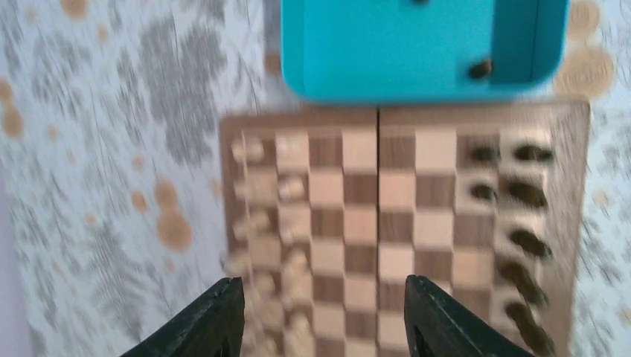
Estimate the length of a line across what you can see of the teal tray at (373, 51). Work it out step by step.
True size ~ 19.0 cm
Opposite edges: (281, 51), (562, 51)
Apparent size = 562 - 281 = 281 px
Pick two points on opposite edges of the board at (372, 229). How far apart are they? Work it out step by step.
True size ~ 29.0 cm
Opposite edges: (226, 230), (576, 229)
Apparent size = sqrt((576 - 226)**2 + (230 - 229)**2) = 350 px
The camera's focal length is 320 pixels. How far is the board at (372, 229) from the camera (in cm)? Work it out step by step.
Distance = focal length * true size / apparent size = 320 * 29.0 / 350 = 26.5 cm
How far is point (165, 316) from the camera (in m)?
0.378
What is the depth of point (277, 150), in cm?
28.5
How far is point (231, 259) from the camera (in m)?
0.320
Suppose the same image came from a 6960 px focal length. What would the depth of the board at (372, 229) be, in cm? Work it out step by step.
Distance = focal length * true size / apparent size = 6960 * 29.0 / 350 = 576.7 cm
